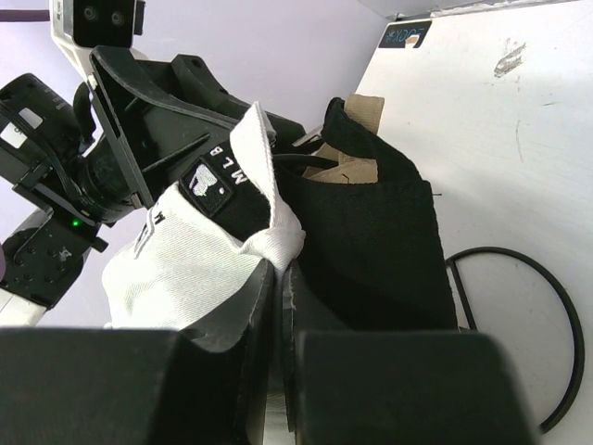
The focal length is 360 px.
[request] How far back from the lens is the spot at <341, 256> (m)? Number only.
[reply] 0.15
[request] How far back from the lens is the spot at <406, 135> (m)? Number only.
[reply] 0.42
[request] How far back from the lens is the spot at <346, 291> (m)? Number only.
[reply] 0.15
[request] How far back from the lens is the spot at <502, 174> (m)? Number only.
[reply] 0.30
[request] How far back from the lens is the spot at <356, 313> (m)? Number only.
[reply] 0.15
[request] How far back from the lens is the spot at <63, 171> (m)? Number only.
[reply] 0.27
